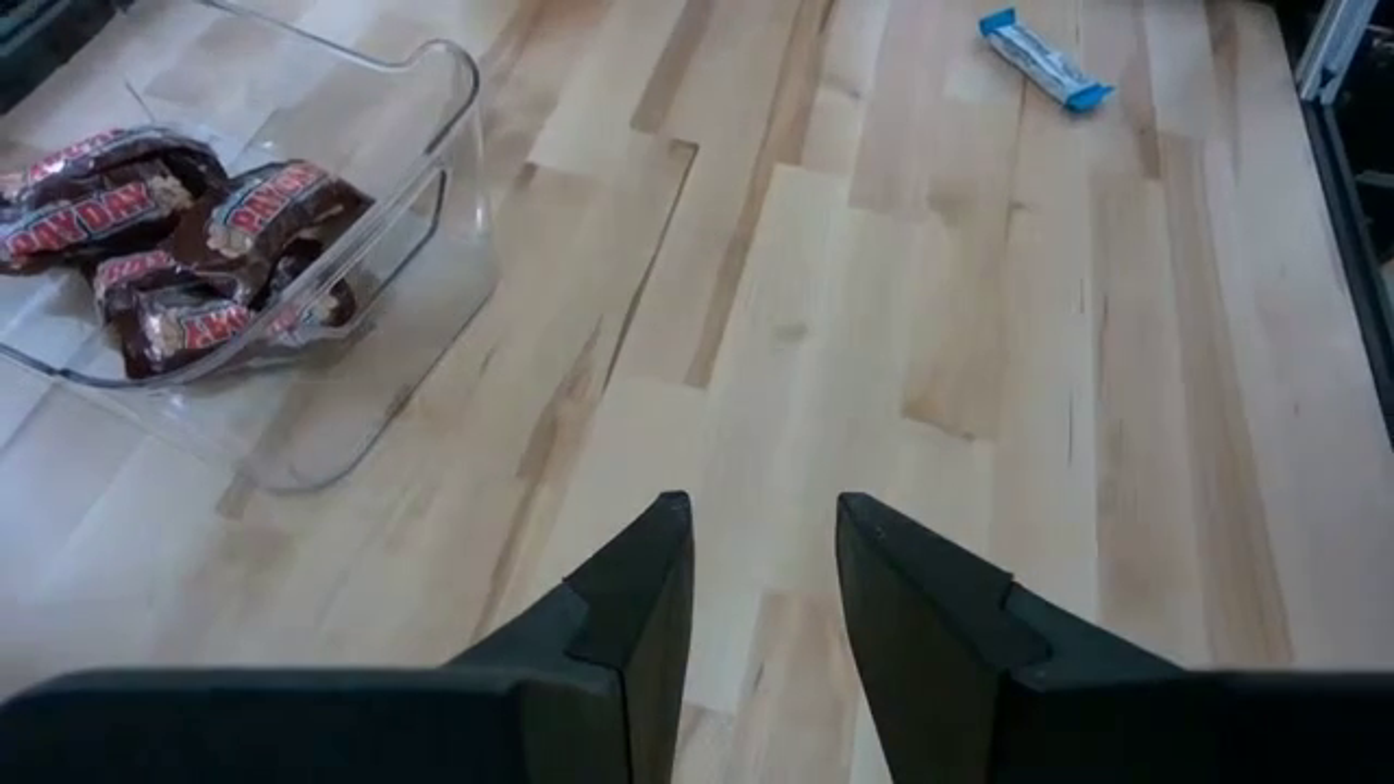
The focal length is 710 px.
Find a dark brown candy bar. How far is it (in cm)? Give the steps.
Pixel: (114, 216)
Opposite edges: (82, 185), (103, 258)
Span in pixels = sqrt((103 - 82)**2 + (258 - 185)**2) = 76 px
True span ~ 3.2 cm
Depth = focal length * true span / span in pixels = 710 * 3.2 / 76 = 29.9 cm
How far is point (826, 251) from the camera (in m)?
0.367
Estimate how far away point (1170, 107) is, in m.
0.449
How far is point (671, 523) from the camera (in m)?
0.092
